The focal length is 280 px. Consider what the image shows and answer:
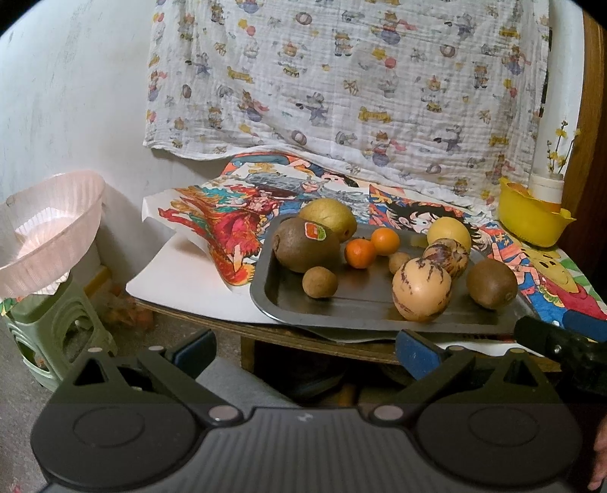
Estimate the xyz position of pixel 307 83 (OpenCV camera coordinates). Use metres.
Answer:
(0.001, -0.382, 0.512)

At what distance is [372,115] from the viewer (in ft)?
1.733

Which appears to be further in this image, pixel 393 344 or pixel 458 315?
pixel 458 315

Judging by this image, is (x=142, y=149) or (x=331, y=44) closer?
(x=331, y=44)

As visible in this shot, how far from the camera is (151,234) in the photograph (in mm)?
805

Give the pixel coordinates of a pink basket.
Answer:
(53, 235)

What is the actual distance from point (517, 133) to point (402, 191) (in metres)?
0.355

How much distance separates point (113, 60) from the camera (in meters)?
0.509

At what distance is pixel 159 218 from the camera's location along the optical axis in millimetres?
232

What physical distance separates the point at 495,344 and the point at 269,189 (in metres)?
0.386

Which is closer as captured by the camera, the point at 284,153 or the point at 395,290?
the point at 395,290

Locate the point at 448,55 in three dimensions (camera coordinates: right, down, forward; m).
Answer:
(0.308, -0.449, 0.424)

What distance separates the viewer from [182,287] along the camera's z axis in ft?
0.760

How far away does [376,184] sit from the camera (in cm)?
59.2

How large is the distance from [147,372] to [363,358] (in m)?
0.181

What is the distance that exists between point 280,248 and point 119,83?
781 mm

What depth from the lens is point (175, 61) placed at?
0.502 meters

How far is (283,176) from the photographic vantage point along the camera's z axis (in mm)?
515
